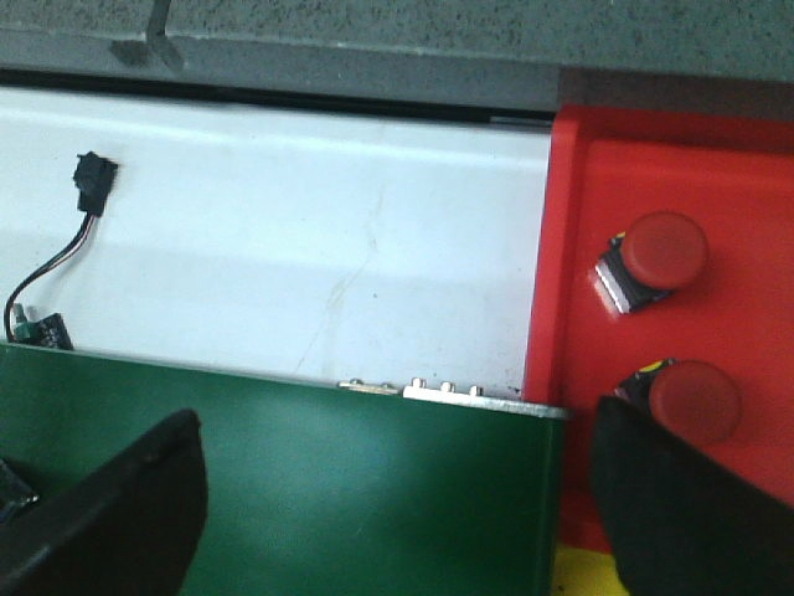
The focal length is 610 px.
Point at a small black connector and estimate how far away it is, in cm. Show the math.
Pixel: (94, 173)
Opposite edges: (84, 210), (99, 156)
Size in pixels = sqrt((99 - 84)**2 + (210 - 156)**2) = 56 px
Physical size ~ 3.6 cm
Distance = focal length * physical size / size in pixels = 610 * 3.6 / 56 = 39.2 cm
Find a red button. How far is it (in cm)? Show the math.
Pixel: (665, 247)
Opposite edges: (664, 212), (664, 288)
Size in pixels = 288 - 212 = 76 px
Physical size ~ 3.5 cm
Distance = focal length * physical size / size in pixels = 610 * 3.5 / 76 = 28.1 cm
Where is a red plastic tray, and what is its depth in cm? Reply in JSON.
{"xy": [624, 164], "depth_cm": 36.1}
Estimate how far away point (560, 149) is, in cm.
34.5
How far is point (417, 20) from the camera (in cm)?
29.7
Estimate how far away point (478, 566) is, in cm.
26.9
